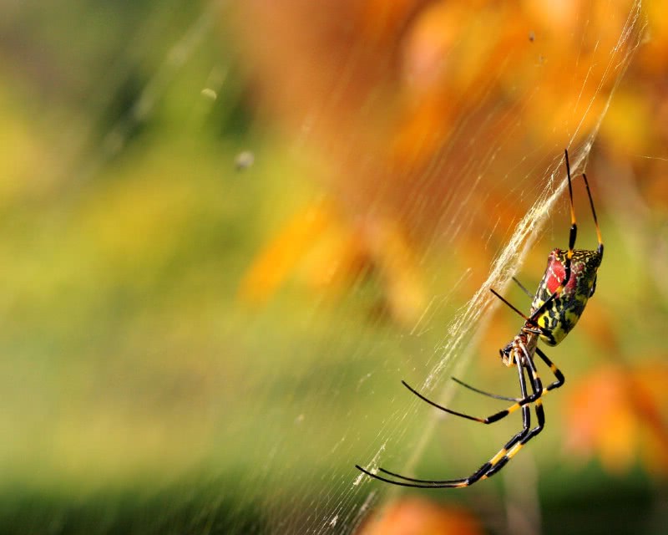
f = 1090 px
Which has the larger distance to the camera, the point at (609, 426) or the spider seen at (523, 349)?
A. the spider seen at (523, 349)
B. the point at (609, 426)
B.
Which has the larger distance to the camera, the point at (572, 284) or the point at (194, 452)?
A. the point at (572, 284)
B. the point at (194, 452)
B.
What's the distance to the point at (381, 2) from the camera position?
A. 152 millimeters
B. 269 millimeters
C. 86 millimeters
B.
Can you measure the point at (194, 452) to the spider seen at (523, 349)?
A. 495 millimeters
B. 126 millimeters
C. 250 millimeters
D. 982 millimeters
B.
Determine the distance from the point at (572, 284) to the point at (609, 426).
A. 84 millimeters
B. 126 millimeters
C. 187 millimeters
B.
